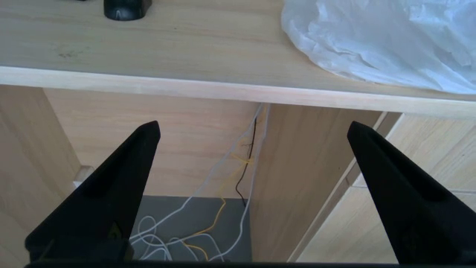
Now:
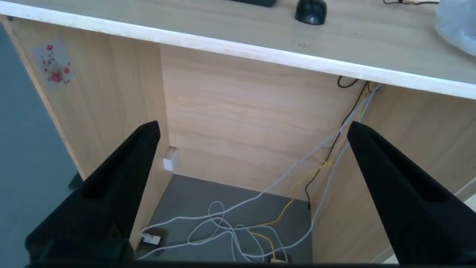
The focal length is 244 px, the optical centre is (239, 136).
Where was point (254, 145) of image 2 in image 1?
[174, 152]
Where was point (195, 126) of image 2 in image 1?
[102, 140]
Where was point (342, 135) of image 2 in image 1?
[259, 130]
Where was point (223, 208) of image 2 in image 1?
[154, 222]
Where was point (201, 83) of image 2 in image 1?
[91, 93]
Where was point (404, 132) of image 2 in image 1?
[296, 127]
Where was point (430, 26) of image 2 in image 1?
[278, 12]
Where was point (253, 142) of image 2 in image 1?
[172, 149]
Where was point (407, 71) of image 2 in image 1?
[177, 79]
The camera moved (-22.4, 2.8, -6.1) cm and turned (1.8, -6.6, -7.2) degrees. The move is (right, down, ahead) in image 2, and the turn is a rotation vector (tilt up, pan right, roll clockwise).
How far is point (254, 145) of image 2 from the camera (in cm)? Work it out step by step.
Same point in image 1: (174, 152)
Lens distortion: small
Without the rotation = (174, 152) rotated by (-1.8, 6.6, 7.2) degrees = (201, 153)
Parallax in x = 201 - 254 = -53 px
Pixels from centre = 201 - 239 = -38 px
Depth = (focal length * move right - pixels from centre * move ahead) / parallax = (244 * (-22.4) - (-38) * (-6.1)) / (-53) = (-5465.6 - 231.8) / (-53) = -5697.4 / (-53) = 107.5 cm
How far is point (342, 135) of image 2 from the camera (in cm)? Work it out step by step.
Same point in image 1: (259, 130)
Lens distortion: small
Without the rotation = (259, 130) rotated by (-1.8, 6.6, 7.2) degrees = (288, 142)
Parallax in x = 288 - 342 = -54 px
Pixels from centre = 288 - 239 = 49 px
Depth = (focal length * move right - pixels from centre * move ahead) / parallax = (244 * (-22.4) - 49 * (-6.1)) / (-54) = (-5465.6 - (-298.9)) / (-54) = -5166.7 / (-54) = 95.7 cm
